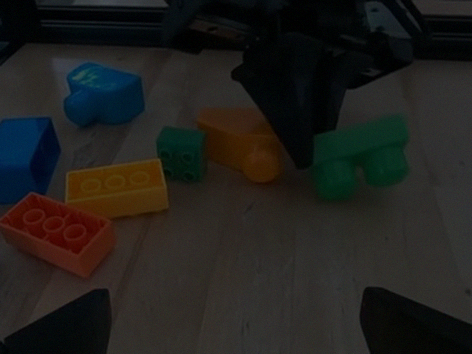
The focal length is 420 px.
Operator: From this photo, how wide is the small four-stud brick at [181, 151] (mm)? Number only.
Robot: 34
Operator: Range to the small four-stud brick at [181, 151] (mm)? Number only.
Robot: 285
